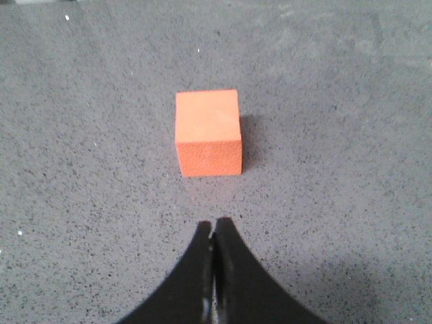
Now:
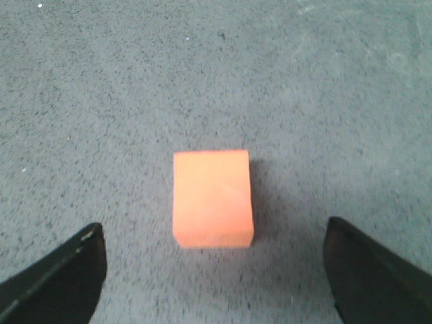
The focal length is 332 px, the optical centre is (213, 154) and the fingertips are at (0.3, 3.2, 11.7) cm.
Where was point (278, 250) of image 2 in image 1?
[266, 177]
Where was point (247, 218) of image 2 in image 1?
[236, 132]
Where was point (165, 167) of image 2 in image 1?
[169, 122]
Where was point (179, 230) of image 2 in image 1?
[180, 141]
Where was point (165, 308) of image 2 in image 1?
[169, 219]
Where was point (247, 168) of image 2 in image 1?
[236, 101]
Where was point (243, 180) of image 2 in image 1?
[233, 108]
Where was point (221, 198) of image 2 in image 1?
[215, 120]
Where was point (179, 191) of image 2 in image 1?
[181, 116]
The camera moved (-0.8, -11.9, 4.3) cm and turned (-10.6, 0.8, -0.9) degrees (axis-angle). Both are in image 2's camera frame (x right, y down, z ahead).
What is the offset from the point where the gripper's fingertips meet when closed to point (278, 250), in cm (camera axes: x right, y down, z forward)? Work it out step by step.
Same point in image 1: (266, 177)
Lens distortion: small
With the camera's turn undone = (266, 177) rotated by (10.6, -0.8, 0.9) degrees = (262, 116)
Shift in y = 116 − 250 = -134 px
Pixels from centre = 116 − 154 = -38 px
Depth = (focal length × move down − pixels from centre × move ahead) ÷ shift = (332 × (-11.9) − (-38) × 4.3) ÷ (-134) = (-3950.8 − (-163.4)) ÷ (-134) = -3787.4 ÷ (-134) = 28.3 cm
Right of the camera = (x − centre x) × depth ÷ focal length = (278 − 213) × 28.3 ÷ 332 = 5.5 cm
Down from the camera = (y − centre y) × depth ÷ focal length = (250 − 154) × 28.3 ÷ 332 = 8.2 cm
Offset = (right, down, depth) − fingertips = (5.5, 8.2, 28.3) − (0.3, 3.2, 11.7) = (5.2, 5.0, 16.6) cm
Is that point where the fingertips would close? no
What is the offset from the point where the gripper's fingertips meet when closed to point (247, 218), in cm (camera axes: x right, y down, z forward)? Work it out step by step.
Same point in image 1: (236, 132)
Lens distortion: small
With the camera's turn undone = (236, 132) rotated by (10.6, -0.8, 0.9) degrees = (233, 69)
Shift in y = 69 − 218 = -149 px
Pixels from centre = 69 − 154 = -85 px
Depth = (focal length × move down − pixels from centre × move ahead) ÷ shift = (332 × (-11.9) − (-85) × 4.3) ÷ (-149) = (-3950.8 − (-365.5)) ÷ (-149) = -3585.3 ÷ (-149) = 24.1 cm
Right of the camera = (x − centre x) × depth ÷ focal length = (247 − 213) × 24.1 ÷ 332 = 2.5 cm
Down from the camera = (y − centre y) × depth ÷ focal length = (218 − 154) × 24.1 ÷ 332 = 4.6 cm
Offset = (right, down, depth) − fingertips = (2.5, 4.6, 24.1) − (0.3, 3.2, 11.7) = (2.2, 1.4, 12.4) cm
Is that point where the fingertips would close? no
